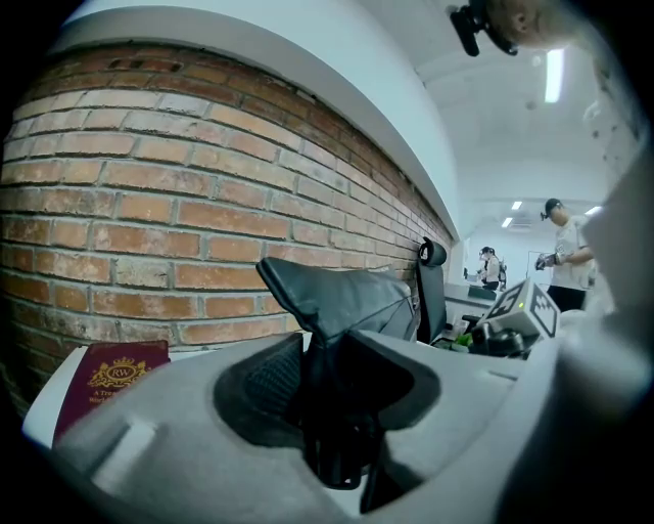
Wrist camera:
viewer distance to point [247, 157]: 27.6 centimeters
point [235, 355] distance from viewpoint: 6.3 centimeters
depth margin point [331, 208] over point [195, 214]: 20.7 centimeters
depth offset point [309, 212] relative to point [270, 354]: 32.3 centimeters
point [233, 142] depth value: 25.1 centimeters
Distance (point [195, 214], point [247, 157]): 16.3 centimeters
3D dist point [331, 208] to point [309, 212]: 8.1 centimeters
